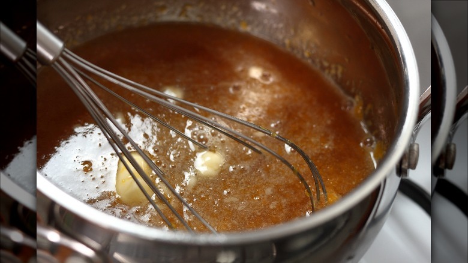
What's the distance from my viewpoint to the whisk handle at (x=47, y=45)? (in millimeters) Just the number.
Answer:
343
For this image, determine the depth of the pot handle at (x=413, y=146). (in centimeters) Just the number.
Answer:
35
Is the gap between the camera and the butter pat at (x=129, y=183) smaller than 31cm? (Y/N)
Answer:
N
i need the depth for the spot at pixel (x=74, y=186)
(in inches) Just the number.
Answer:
16
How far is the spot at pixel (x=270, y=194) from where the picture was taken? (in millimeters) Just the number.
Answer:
409
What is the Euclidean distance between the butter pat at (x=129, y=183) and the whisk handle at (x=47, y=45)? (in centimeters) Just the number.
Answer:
9
